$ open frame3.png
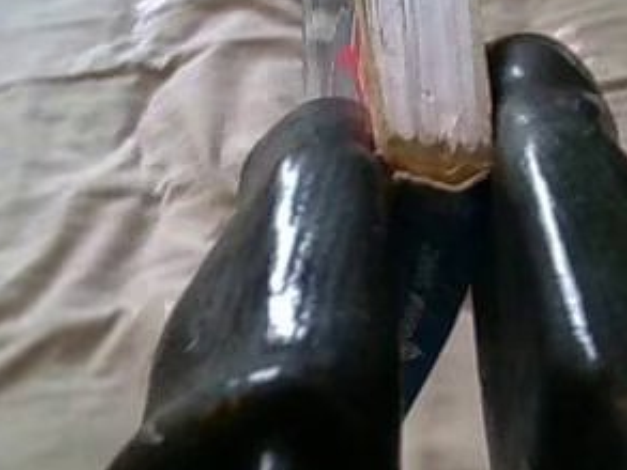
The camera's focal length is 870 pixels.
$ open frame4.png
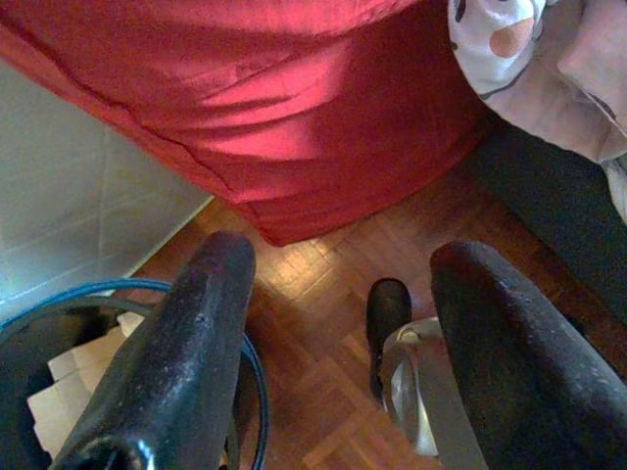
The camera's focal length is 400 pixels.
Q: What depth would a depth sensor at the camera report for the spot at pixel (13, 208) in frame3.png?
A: about 56.7 cm
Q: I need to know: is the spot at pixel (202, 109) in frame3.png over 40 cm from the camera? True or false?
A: true
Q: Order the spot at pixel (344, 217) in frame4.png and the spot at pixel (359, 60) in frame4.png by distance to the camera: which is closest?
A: the spot at pixel (359, 60) in frame4.png
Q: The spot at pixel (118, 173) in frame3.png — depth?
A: about 57.8 cm
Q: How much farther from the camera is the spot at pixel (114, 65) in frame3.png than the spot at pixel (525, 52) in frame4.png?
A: 40.2 cm
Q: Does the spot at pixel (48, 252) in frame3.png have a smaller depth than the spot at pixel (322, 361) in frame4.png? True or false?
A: true
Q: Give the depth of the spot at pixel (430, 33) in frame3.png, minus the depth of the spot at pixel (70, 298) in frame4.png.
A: -36.1 cm
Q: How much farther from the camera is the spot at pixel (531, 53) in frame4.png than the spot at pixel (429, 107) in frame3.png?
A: 18.0 cm
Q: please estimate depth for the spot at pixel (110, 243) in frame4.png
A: about 53.6 cm
